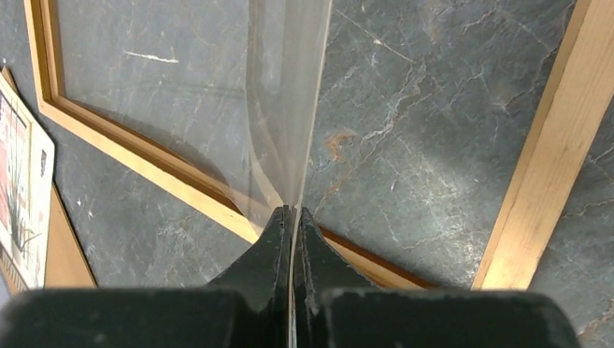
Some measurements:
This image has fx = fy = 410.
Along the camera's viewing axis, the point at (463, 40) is 16 centimeters out.
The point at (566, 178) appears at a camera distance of 15 centimeters.
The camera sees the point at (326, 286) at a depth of 8 centimeters.
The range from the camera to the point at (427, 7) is 17 centimeters.
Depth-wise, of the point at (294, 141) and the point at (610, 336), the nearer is the point at (610, 336).
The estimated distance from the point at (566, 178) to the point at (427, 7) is 9 centimeters.
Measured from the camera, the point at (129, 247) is 39 centimeters away.
